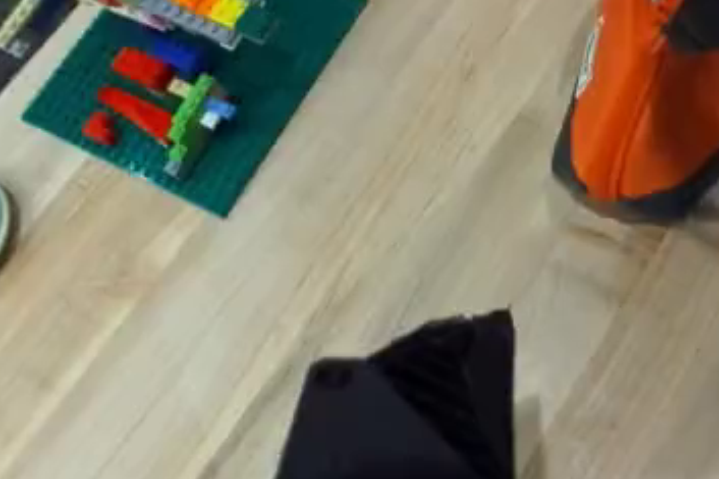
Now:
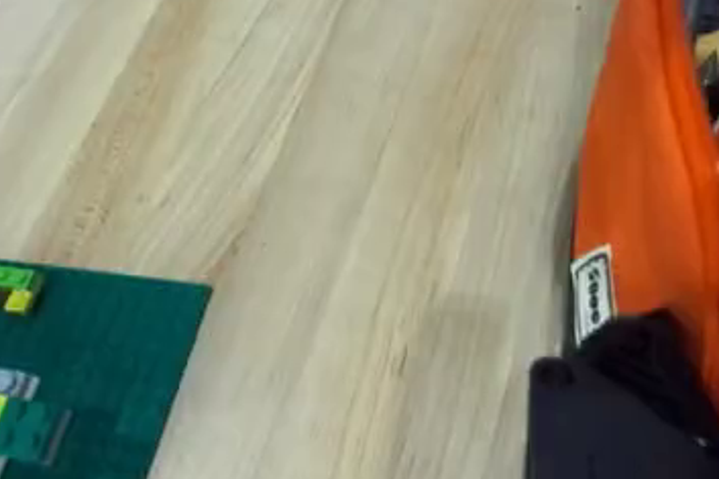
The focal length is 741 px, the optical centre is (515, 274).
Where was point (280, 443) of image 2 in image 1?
[383, 98]
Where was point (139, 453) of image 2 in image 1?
[303, 82]
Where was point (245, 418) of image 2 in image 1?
[367, 79]
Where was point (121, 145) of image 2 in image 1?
out of view
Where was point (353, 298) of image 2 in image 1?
[451, 27]
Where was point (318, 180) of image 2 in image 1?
out of view
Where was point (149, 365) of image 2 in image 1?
[320, 35]
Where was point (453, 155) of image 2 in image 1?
out of view
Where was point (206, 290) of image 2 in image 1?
out of view
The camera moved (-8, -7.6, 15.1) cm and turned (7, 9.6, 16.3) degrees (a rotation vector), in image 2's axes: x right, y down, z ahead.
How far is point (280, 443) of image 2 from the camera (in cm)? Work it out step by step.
In image 1: (383, 98)
Lens distortion: small
Corrected for the turn = (383, 98) rotated by (-7, -9.6, -16.3) degrees = (221, 247)
Parallax in y = 247 - 443 = -196 px
Pixels from centre = 247 - 274 = -27 px
Depth = (focal length * move down - pixels from centre * move ahead) / parallax = (741 * (-7.6) - (-27) * 15.1) / (-196) = (-5631.6 - (-407.7)) / (-196) = -5223.9 / (-196) = 26.7 cm
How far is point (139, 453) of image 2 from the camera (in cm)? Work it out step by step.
In image 1: (303, 82)
Lens distortion: small
Corrected for the turn = (303, 82) rotated by (-7, -9.6, -16.3) degrees = (132, 253)
Parallax in y = 253 - 453 = -200 px
Pixels from centre = 253 - 274 = -21 px
Depth = (focal length * move down - pixels from centre * move ahead) / parallax = (741 * (-7.6) - (-21) * 15.1) / (-200) = (-5631.6 - (-317.1)) / (-200) = -5314.5 / (-200) = 26.6 cm
